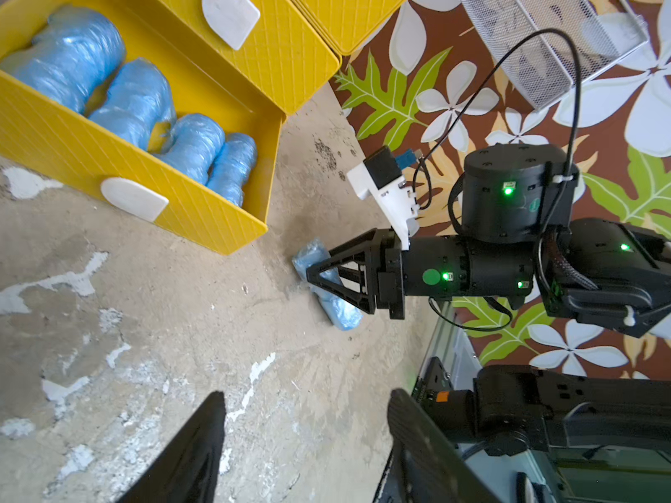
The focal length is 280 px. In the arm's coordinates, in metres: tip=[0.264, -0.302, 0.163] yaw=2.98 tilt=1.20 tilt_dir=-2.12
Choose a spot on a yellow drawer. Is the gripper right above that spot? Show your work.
Yellow drawer: pixel (5, 116)
Where the gripper would land: (151, 423)
Gap right in the image: about -0.130 m
Gap up in the image: about 0.132 m
Image right, in the arm's axes = (cos(yaw), sin(yaw)) = (cos(2.98), sin(2.98)) = (-0.987, 0.161)
Image up, in the arm's axes = (-sin(yaw), cos(yaw)) = (-0.161, -0.987)
Move = gap right * image right + gap up * image up = -0.130 * (-0.987, 0.161) + 0.132 * (-0.161, -0.987) = (0.107, -0.151) m
Target = tip + move = (0.264, -0.302) + (0.107, -0.151) = (0.371, -0.453) m
Distance to move = sqrt(0.107^2 + (-0.151)^2) = 0.185 m
Lined up (within 0.02 m)? 0.185 >= 0.02, so no
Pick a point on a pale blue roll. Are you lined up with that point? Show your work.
Pale blue roll: pixel (77, 51)
Where the gripper would land: (151, 423)
Gap right in the image: about -0.125 m
Gap up in the image: about 0.208 m
Image right, in the arm's axes = (cos(yaw), sin(yaw)) = (cos(2.98), sin(2.98)) = (-0.987, 0.161)
Image up, in the arm's axes = (-sin(yaw), cos(yaw)) = (-0.161, -0.987)
Move = gap right * image right + gap up * image up = -0.125 * (-0.987, 0.161) + 0.208 * (-0.161, -0.987) = (0.090, -0.225) m
Target = tip + move = (0.264, -0.302) + (0.090, -0.225) = (0.354, -0.527) m
Distance to move = sqrt(0.090^2 + (-0.225)^2) = 0.242 m
Lined up (within 0.02 m)? 0.242 >= 0.02, so no
